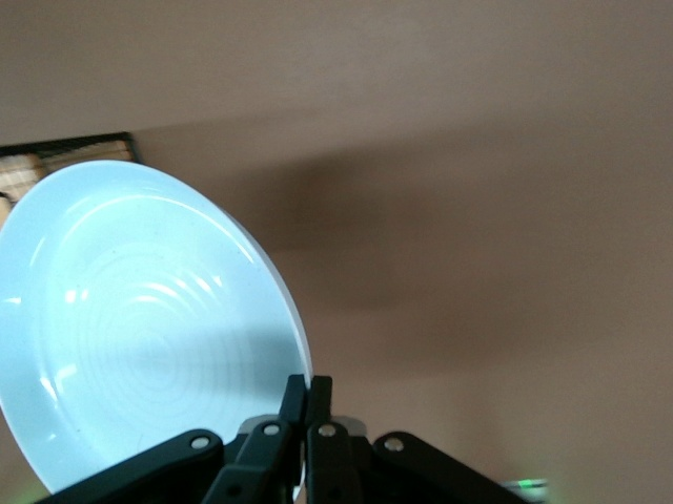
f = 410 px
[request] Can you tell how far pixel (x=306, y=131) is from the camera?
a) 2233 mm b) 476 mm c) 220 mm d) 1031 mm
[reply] b)
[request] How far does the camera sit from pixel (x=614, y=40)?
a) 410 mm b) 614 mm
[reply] a)
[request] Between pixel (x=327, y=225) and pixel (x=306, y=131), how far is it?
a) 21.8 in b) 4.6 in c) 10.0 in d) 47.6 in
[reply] b)
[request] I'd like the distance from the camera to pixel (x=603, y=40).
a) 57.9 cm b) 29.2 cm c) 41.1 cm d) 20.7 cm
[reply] c)
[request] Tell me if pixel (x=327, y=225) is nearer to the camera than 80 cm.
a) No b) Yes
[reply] b)
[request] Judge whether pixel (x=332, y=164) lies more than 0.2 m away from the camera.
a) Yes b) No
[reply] a)
